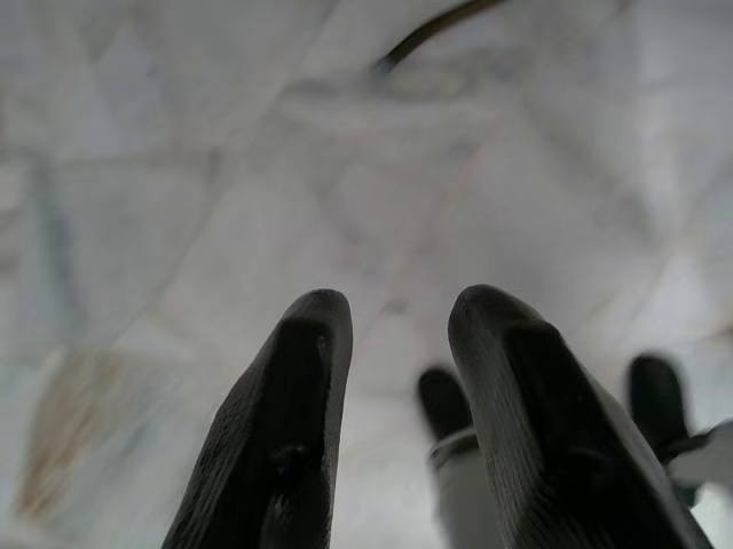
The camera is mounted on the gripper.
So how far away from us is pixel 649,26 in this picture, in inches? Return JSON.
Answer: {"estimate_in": 30.2}
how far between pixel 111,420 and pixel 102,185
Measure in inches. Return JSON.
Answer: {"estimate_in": 15.8}
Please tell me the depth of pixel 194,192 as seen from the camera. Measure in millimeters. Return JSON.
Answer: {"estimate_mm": 790}
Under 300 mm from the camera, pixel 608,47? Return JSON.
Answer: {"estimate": false}
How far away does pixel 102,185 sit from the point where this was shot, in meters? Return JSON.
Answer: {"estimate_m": 0.814}
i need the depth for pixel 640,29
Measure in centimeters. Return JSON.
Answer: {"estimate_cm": 76.6}
